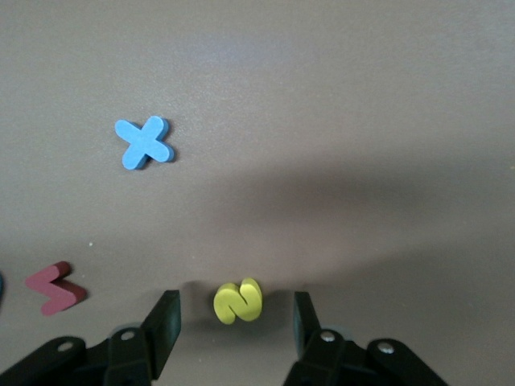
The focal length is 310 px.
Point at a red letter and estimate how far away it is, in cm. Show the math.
Location: (55, 289)
Edge pixels: (45, 268), (67, 308)
Size in the image = √((67 - 45)² + (308 - 268)²) = 46 px
True size ≈ 2.4 cm
Depth = focal length × true size / size in the image = 310 × 2.4 / 46 = 16.2 cm
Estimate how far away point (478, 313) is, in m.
0.160
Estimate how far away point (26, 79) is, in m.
0.161
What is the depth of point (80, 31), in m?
0.157
